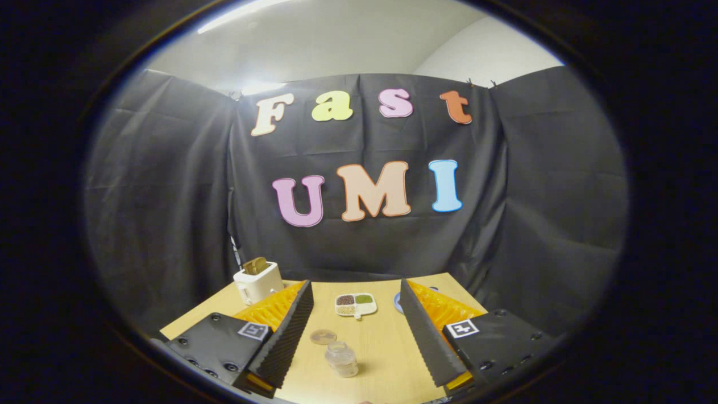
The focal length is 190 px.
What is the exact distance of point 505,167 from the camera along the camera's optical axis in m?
0.816

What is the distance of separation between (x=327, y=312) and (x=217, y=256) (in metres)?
0.782

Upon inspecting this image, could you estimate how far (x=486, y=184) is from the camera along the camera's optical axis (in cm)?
83.9

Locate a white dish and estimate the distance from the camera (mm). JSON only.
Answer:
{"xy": [356, 305], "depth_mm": 599}

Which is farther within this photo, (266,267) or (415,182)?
(415,182)

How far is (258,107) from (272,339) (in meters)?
1.339

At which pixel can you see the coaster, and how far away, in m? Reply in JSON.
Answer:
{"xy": [322, 337], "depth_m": 0.410}

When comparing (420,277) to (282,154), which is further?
(282,154)

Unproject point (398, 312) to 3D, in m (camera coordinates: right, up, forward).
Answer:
(0.144, -0.457, 0.551)

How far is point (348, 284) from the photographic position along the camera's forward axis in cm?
82.4

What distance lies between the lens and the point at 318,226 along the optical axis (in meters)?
0.954

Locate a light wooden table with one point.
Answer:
[385,351]

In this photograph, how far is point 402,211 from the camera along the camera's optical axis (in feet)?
2.959

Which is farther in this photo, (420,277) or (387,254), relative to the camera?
(387,254)

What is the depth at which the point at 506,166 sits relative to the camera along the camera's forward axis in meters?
0.815

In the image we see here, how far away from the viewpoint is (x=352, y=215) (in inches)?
36.39

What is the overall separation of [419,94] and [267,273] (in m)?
1.293

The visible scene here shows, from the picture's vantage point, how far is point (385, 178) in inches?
35.66

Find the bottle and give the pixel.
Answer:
(341, 359)

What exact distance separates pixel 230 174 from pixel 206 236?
18.33 inches

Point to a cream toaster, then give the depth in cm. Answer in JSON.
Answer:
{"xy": [257, 281], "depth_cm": 54.7}

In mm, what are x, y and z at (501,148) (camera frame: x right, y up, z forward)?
(841, 381, 826)
